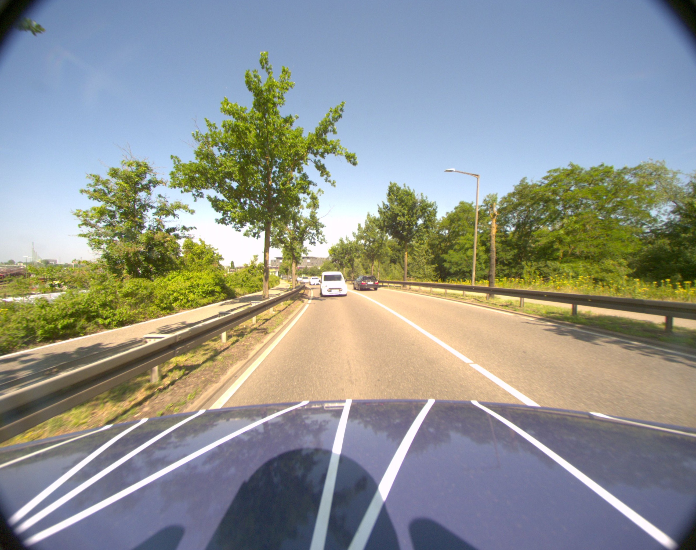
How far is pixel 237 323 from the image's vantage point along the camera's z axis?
17.4ft

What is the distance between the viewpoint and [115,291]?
7.41 m

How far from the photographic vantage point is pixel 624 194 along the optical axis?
20567 millimetres

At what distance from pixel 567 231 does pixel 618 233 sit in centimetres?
301

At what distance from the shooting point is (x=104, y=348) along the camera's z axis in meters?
5.33

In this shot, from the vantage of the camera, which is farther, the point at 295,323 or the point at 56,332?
the point at 295,323

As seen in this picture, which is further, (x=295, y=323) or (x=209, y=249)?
(x=209, y=249)

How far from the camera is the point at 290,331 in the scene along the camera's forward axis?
7.34 meters

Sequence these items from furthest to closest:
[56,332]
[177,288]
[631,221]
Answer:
1. [631,221]
2. [177,288]
3. [56,332]

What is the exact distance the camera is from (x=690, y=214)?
18.9 meters

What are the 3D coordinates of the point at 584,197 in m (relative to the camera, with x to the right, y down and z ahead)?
(18.89, -6.46, 19.67)

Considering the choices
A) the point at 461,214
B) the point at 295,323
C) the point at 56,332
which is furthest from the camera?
the point at 461,214

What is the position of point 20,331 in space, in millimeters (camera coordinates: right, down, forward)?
(-6477, 1051, 4809)

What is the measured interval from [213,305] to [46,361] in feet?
25.5

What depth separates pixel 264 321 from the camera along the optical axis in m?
8.31

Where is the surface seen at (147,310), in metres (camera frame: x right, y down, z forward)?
(-6.74, 1.08, 8.18)

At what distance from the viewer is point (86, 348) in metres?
5.34

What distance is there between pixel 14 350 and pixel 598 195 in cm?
3681

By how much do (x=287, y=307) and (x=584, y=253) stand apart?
2893 cm

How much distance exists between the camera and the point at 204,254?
16435mm

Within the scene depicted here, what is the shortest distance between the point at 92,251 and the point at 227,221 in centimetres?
471

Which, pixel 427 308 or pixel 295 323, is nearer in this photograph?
pixel 295 323

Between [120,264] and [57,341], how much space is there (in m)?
6.68
